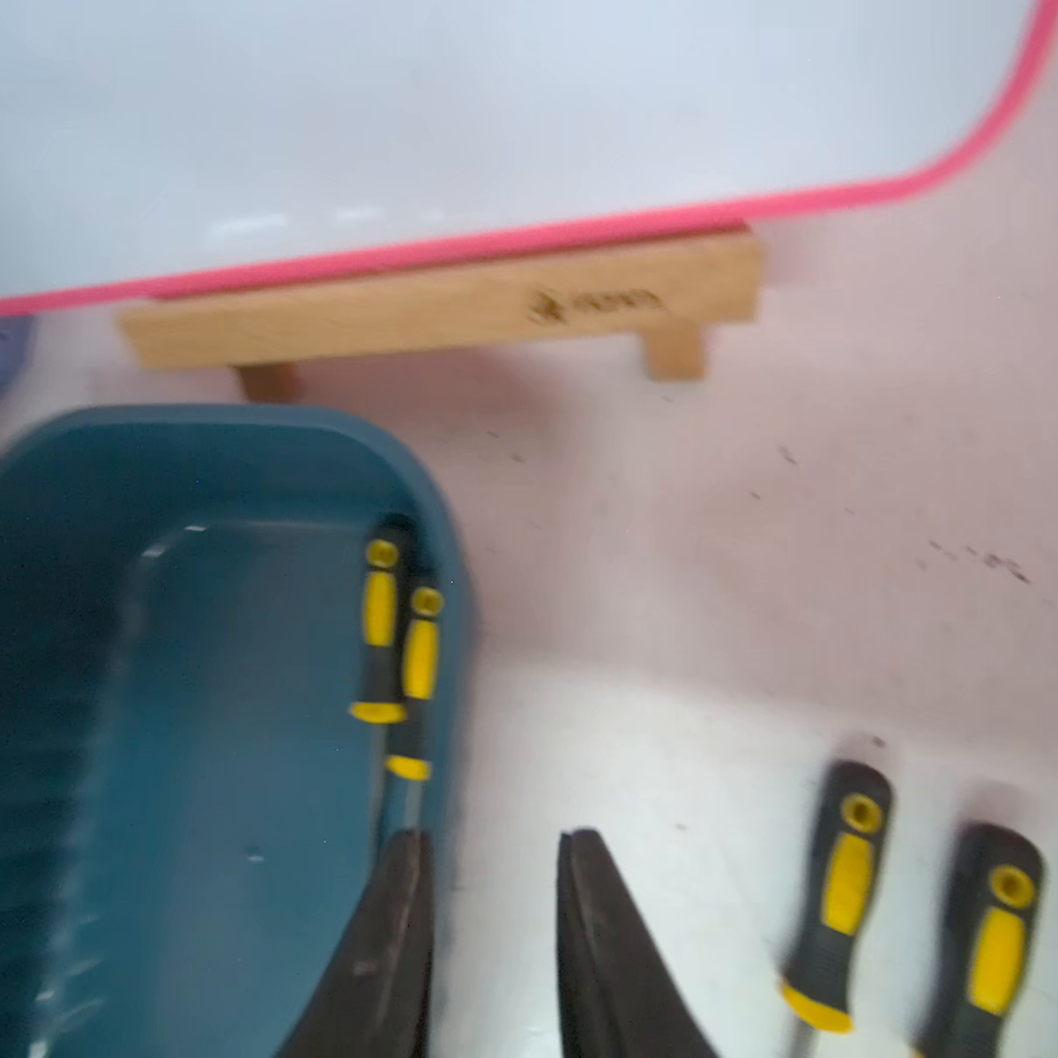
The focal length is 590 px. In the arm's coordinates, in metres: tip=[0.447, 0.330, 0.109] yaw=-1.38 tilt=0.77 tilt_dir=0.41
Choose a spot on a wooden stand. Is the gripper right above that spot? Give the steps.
Wooden stand: pixel (654, 288)
Going straight down, the gripper lands at: (574, 795)
Error right in the image ≈ 0.029 m
Error up in the image ≈ 0.122 m
Image right, in the arm's axes = (cos(yaw), sin(yaw)) = (cos(-1.38), sin(-1.38)) = (0.190, -0.982)
Image up, in the arm's axes = (-sin(yaw), cos(yaw)) = (0.982, 0.190)
Move = error right × image right + error up × image up = 0.029 × (0.190, -0.982) + 0.122 × (0.982, 0.190) = (0.125, -0.005) m
New position = tip + move = (0.447, 0.330) + (0.125, -0.005) = (0.572, 0.325) m
Distance to move = √(0.125² + (-0.005)²) = 0.125 m
Lined up (within 0.02 m)? 0.125 ≥ 0.02, so no
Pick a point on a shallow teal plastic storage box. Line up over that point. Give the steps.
Shallow teal plastic storage box: pixel (108, 861)
Going straight down, the gripper lands at: (574, 795)
Error right in the image ≈ -0.161 m
Error up in the image ≈ -0.026 m
Image right, in the arm's axes = (cos(yaw), sin(yaw)) = (cos(-1.38), sin(-1.38)) = (0.190, -0.982)
Image up, in the arm's axes = (-sin(yaw), cos(yaw)) = (0.982, 0.190)
Move = error right × image right + error up × image up = -0.161 × (0.190, -0.982) + (-0.026) × (0.982, 0.190) = (-0.056, 0.153) m
New position = tip + move = (0.447, 0.330) + (-0.056, 0.153) = (0.391, 0.483) m
Distance to move = √((-0.056)² + 0.153²) = 0.163 m
Lined up before moving (within 0.02 m)? 0.163 ≥ 0.02, so no
